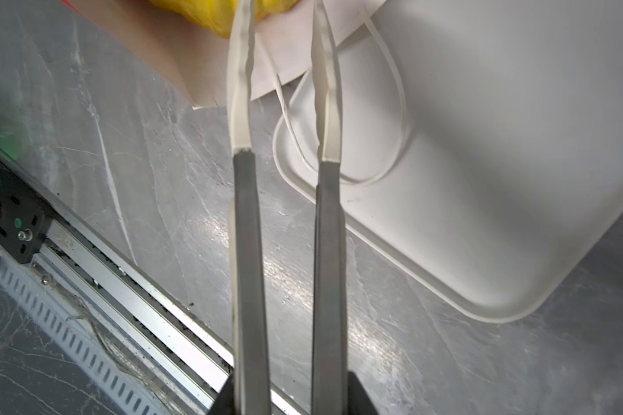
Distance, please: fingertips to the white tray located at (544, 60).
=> Estimated at 24.8 cm.
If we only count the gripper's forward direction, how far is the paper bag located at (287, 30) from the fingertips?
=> Still 21.4 cm.
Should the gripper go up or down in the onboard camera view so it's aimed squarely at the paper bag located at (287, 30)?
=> Up, as the camera sees it.
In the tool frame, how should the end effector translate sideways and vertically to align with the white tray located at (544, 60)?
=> Go 17.1 cm to the right and 9.0 cm up.
